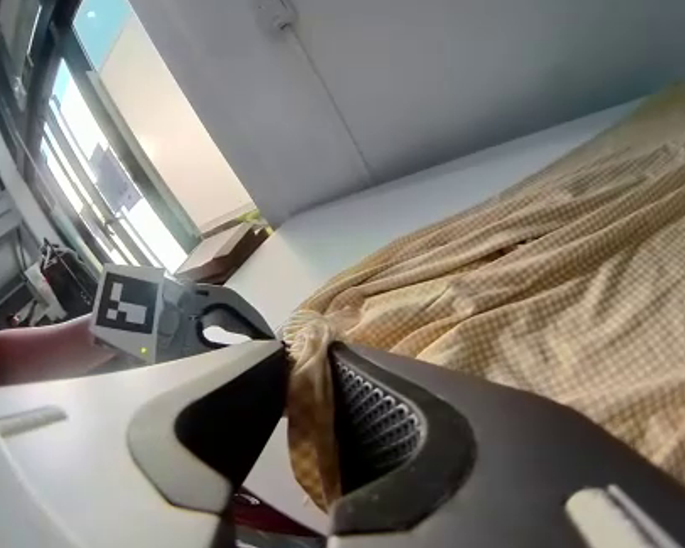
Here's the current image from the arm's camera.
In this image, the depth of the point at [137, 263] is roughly 183.8 cm.
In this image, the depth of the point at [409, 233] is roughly 36.4 cm.
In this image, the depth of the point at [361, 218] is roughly 52.0 cm.
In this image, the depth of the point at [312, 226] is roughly 61.8 cm.
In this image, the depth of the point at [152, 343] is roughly 19.1 cm.
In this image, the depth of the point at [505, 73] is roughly 39.2 cm.
